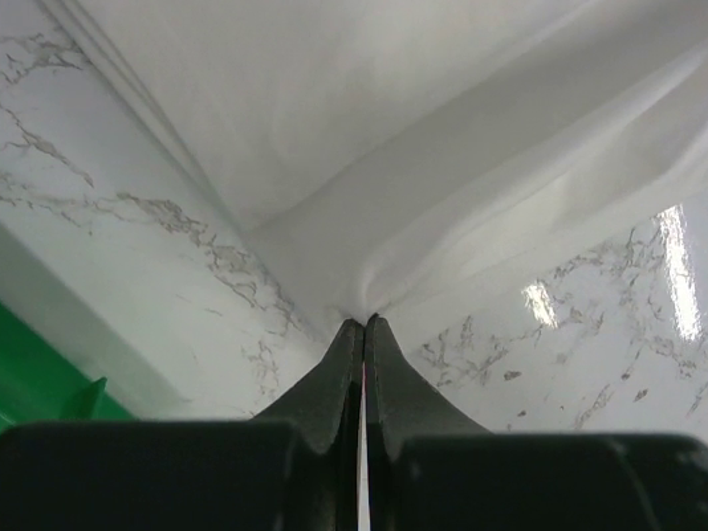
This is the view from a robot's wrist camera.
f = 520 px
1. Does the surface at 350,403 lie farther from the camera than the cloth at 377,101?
No
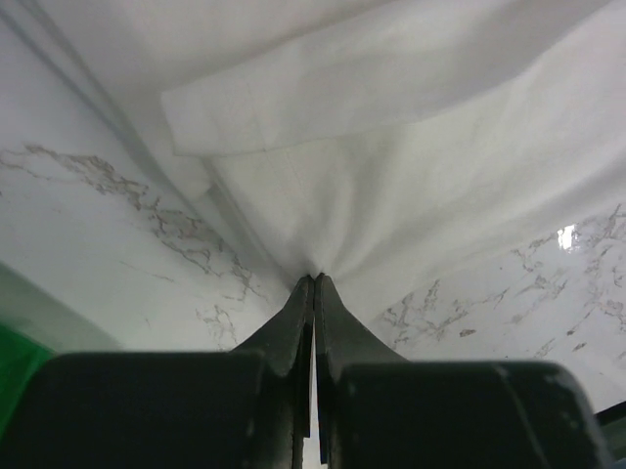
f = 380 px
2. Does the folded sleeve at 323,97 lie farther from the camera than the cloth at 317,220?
No
